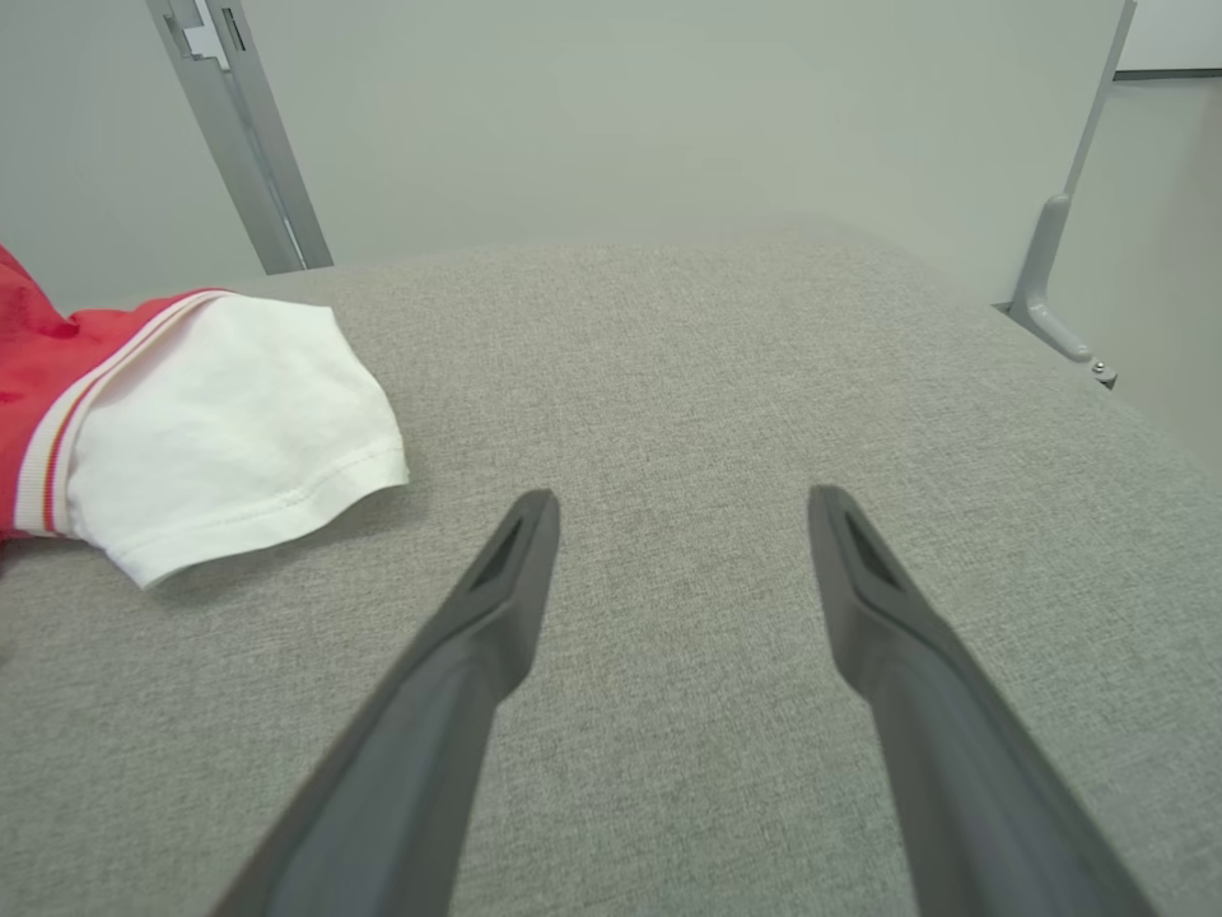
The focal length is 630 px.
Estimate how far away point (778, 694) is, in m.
0.179
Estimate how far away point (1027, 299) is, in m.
0.968
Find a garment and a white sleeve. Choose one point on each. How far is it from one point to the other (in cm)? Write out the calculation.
Garment: at (166, 431), depth ≈ 20.8 cm
White sleeve: at (238, 434), depth ≈ 21.3 cm
Offset across the image ≈ 2.2 cm
Depth offset = 21.3 - 20.8 = 0.5 cm
Total distance = sqrt(offset across the image^2 + depth offset^2) = sqrt(2.2^2 + 0.5^2) = 2.3 cm
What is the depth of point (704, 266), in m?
0.395
